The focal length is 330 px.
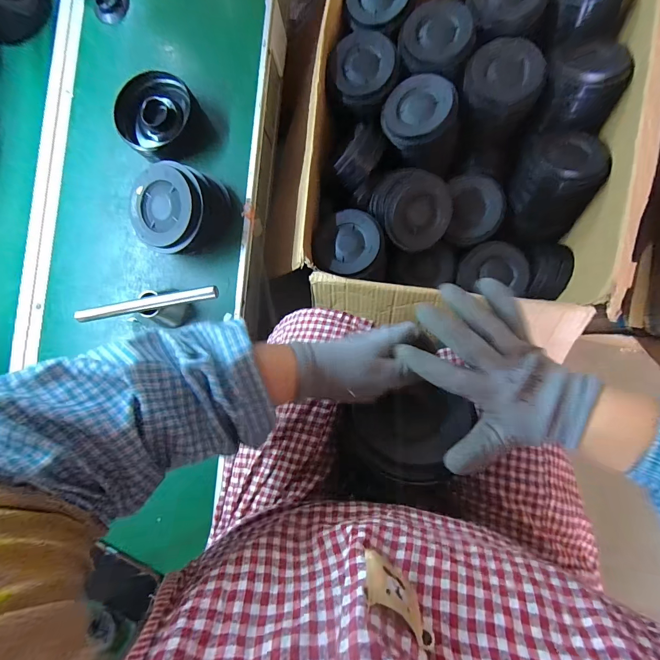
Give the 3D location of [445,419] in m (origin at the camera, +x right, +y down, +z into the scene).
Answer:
(0.107, 0.082, 0.306)

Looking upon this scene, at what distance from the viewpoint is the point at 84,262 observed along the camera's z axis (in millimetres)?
548

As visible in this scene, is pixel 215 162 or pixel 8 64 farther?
pixel 8 64

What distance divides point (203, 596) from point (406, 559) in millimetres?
125

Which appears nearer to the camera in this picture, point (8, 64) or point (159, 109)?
point (159, 109)

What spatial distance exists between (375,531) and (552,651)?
0.105m

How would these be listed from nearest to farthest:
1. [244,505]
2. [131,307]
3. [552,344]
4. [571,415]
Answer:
1. [571,415]
2. [244,505]
3. [131,307]
4. [552,344]

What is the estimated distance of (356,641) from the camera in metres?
0.150

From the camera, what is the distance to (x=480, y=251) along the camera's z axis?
612 millimetres

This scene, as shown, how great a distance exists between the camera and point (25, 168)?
2.078ft

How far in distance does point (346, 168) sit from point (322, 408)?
15.97 inches

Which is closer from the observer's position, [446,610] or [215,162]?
[446,610]

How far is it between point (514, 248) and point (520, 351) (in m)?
0.411

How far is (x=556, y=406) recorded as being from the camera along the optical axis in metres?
0.263

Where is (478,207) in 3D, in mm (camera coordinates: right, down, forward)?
(266, -218, 590)

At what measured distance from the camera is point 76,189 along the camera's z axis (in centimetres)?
55.6

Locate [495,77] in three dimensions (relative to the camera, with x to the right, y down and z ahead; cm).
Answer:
(26.7, -40.9, 53.5)

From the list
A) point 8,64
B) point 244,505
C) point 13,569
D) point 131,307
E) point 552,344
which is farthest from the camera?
point 8,64

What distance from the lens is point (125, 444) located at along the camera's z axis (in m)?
0.198

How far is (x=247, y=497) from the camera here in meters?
0.376

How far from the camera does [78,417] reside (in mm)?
189

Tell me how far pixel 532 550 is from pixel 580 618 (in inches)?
6.28

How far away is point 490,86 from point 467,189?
0.158 meters
